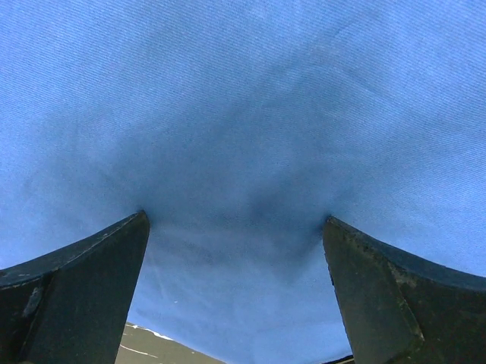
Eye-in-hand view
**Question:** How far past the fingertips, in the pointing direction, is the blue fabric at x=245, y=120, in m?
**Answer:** 0.008

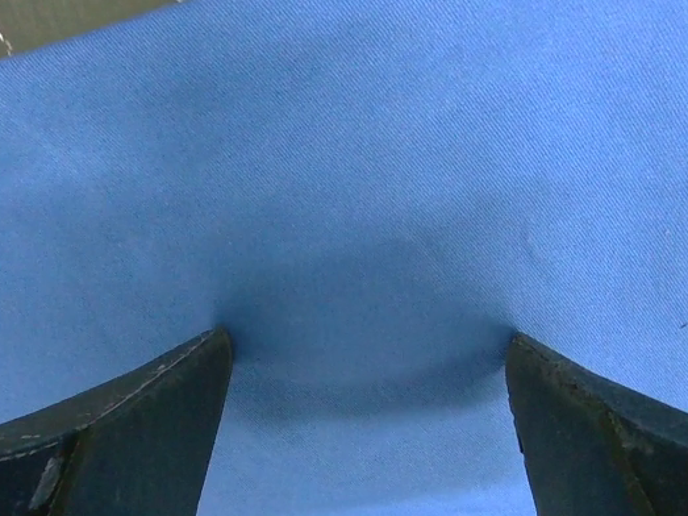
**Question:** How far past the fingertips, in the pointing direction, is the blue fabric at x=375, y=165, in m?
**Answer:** 0.023

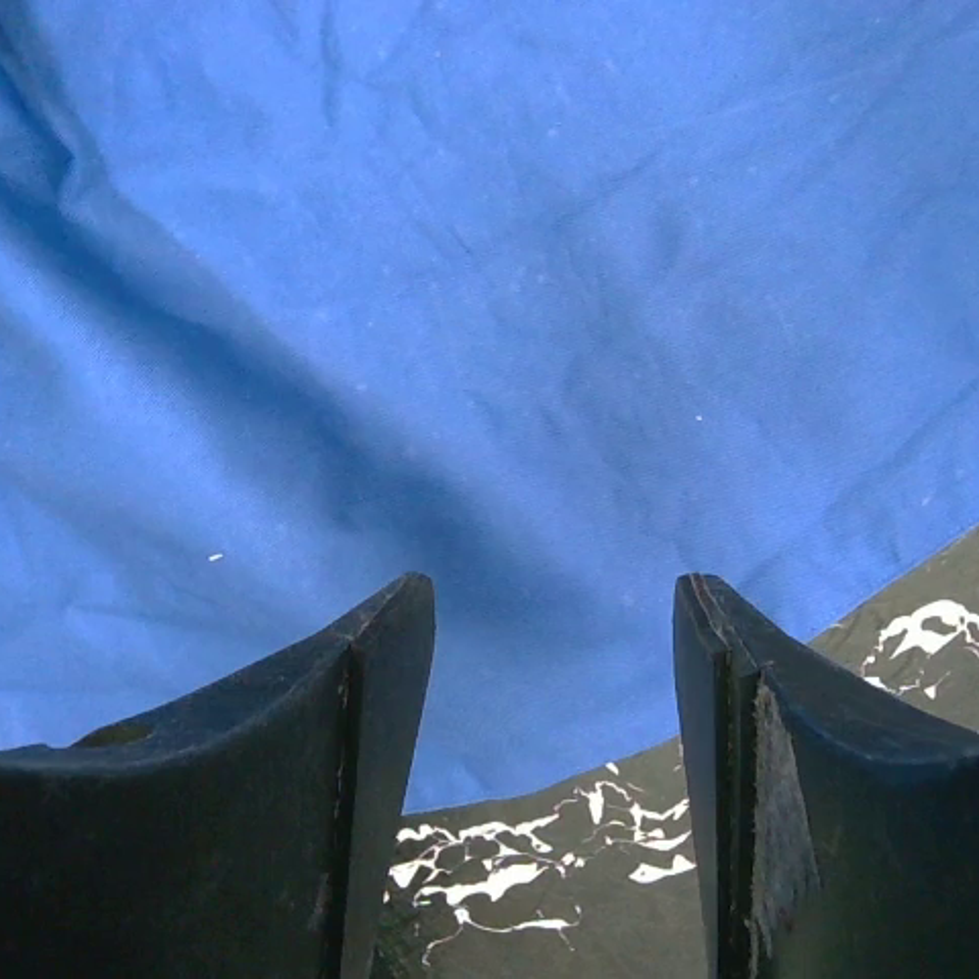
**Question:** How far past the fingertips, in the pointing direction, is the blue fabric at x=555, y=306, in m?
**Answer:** 0.110

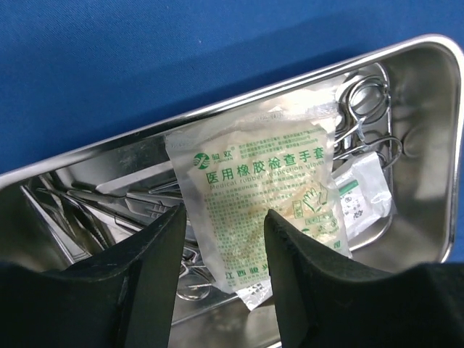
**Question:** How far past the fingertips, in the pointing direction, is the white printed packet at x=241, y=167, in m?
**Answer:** 0.016

